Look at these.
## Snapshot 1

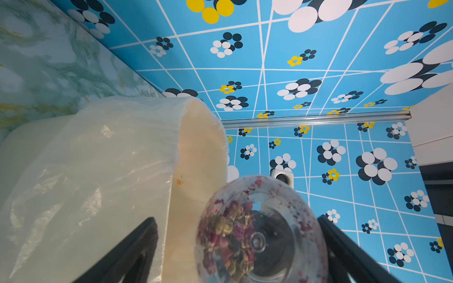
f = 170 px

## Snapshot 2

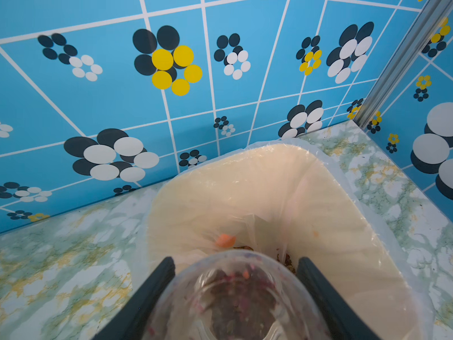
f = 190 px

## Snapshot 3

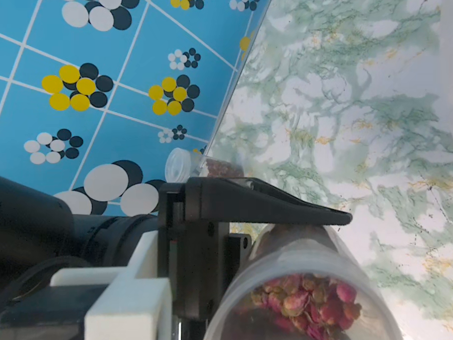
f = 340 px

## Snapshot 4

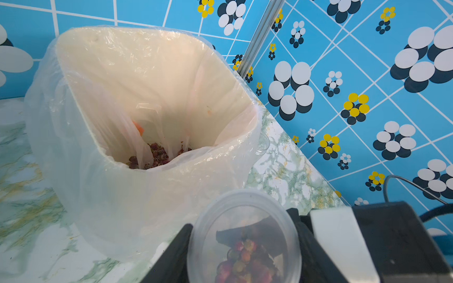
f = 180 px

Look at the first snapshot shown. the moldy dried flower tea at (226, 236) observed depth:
8.6 centimetres
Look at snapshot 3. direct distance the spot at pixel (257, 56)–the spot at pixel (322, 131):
22.3 centimetres
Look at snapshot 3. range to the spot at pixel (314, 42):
51.2 centimetres
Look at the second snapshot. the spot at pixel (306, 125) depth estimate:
59.2 centimetres
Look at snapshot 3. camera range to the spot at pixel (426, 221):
33.1 centimetres
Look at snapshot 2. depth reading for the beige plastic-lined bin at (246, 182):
25.4 centimetres
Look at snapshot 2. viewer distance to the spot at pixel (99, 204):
48.5 centimetres
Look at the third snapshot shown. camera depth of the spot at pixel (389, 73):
39.8 centimetres
